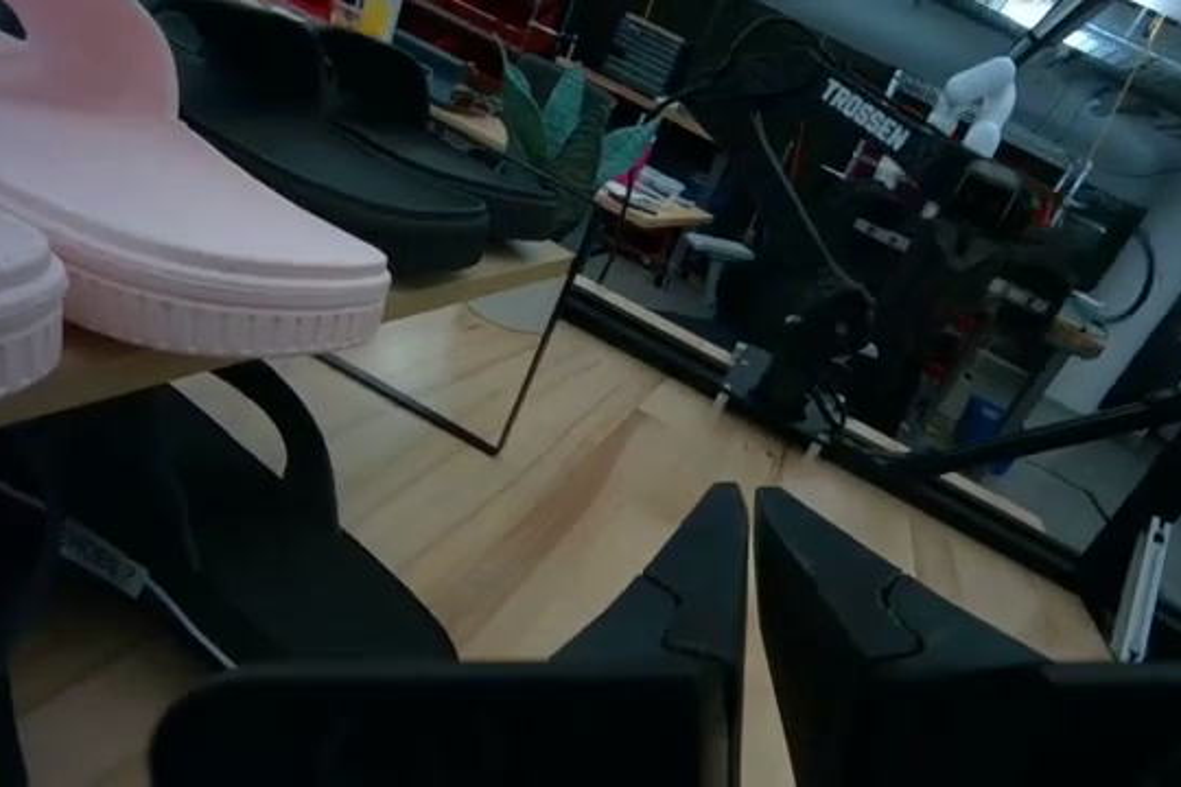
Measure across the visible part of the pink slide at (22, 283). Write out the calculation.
True size ≈ 3.1 cm
Edge pixels: (22, 224), (22, 388)
Size in the image = 388 − 224 = 164 px
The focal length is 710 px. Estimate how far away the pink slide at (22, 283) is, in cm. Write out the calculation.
Distance from the camera = focal length × true size / size in the image = 710 × 3.1 / 164 = 13.4 cm
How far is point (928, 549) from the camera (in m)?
0.665
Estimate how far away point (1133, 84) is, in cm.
385.1
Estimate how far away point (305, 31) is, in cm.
32.3
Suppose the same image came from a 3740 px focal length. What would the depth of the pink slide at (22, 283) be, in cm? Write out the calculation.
Distance from the camera = focal length × true size / size in the image = 3740 × 3.1 / 164 = 70.7 cm
